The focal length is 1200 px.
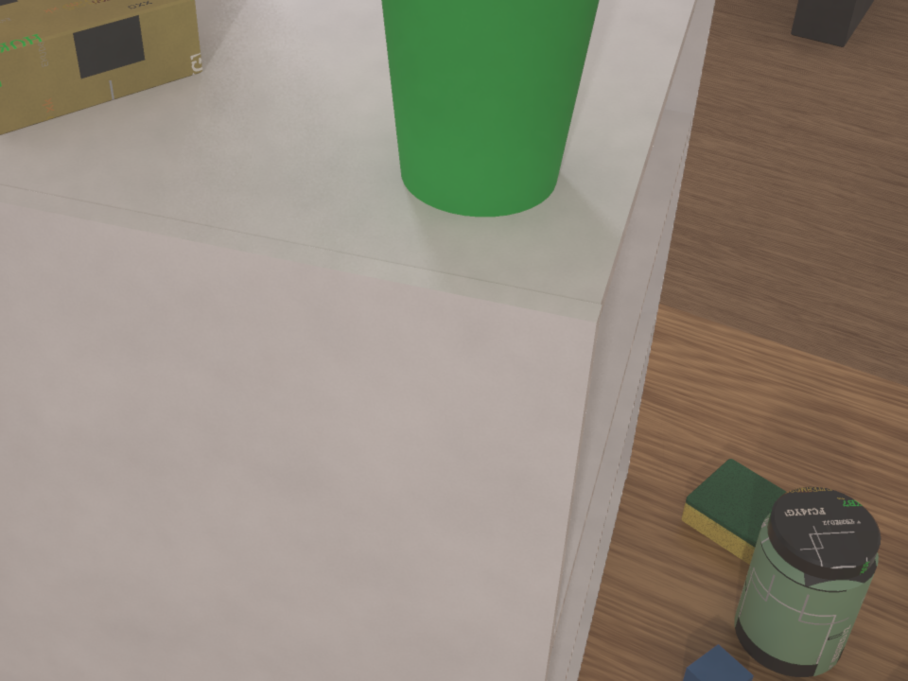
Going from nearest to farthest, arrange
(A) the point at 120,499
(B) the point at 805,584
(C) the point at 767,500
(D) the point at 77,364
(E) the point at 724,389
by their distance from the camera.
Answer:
(D) the point at 77,364 < (A) the point at 120,499 < (B) the point at 805,584 < (C) the point at 767,500 < (E) the point at 724,389

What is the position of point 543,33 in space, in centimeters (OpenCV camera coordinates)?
(2.4, -8.3, 32.4)

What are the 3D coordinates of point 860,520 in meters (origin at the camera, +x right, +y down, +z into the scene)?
(0.263, 0.116, 0.776)

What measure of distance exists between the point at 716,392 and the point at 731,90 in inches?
82.94

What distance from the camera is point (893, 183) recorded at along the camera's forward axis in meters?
2.675

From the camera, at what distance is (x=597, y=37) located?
1.526 ft

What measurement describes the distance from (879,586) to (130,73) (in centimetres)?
69.3

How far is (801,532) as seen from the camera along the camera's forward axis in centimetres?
76.6

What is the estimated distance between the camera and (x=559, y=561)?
39.2 cm

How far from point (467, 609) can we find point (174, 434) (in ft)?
0.388

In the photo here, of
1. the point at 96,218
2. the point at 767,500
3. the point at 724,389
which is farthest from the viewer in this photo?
the point at 724,389

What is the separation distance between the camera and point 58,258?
370 millimetres

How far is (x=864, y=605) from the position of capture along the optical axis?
2.861 feet

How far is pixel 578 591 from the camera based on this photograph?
0.660 m

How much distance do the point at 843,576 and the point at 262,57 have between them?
50.9 centimetres

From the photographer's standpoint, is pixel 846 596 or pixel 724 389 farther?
pixel 724 389

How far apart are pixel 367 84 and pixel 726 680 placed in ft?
1.692

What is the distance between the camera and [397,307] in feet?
1.129

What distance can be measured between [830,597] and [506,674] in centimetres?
39.2

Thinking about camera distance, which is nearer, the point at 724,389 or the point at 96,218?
the point at 96,218

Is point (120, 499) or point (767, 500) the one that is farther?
point (767, 500)

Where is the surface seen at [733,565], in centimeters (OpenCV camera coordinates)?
(20.9, 16.8, 89.7)

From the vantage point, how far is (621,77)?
17.34 inches
